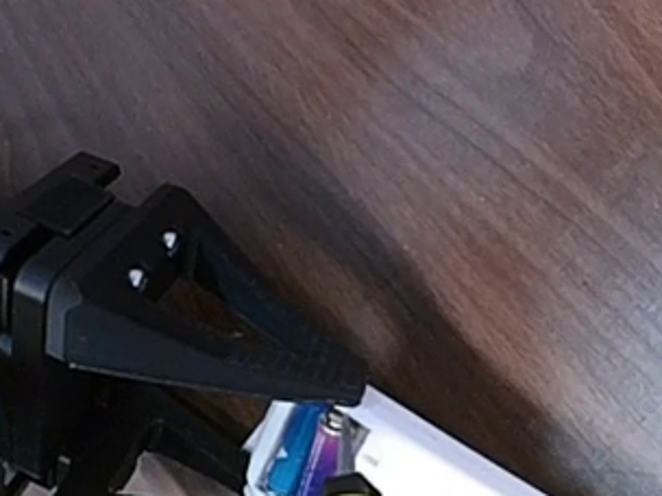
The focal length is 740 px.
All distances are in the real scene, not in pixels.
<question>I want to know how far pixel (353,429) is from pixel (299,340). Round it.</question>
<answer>1 in</answer>
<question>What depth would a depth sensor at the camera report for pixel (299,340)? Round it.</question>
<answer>8 in</answer>
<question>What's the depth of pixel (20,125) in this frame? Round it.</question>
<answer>12 in</answer>
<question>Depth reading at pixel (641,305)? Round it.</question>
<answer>8 in</answer>
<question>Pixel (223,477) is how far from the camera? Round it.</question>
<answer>9 in</answer>
